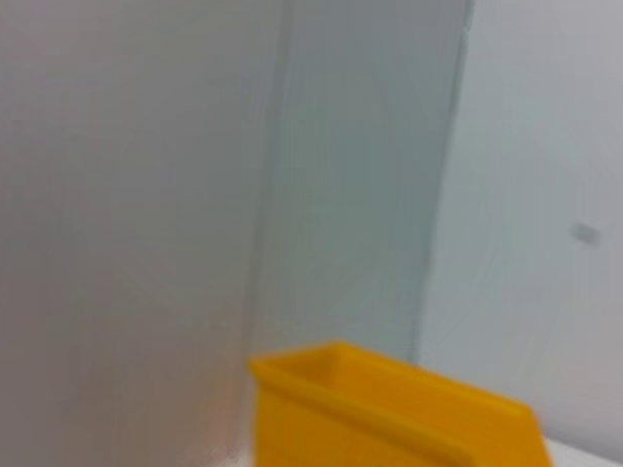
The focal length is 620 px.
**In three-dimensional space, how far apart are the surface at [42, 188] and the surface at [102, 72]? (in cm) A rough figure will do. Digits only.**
7

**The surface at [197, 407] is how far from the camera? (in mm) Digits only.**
406

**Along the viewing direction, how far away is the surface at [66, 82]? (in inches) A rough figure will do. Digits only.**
12

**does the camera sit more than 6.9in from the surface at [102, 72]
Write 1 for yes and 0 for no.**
1

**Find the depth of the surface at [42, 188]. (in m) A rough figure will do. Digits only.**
0.29

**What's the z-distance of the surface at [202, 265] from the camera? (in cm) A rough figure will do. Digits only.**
39

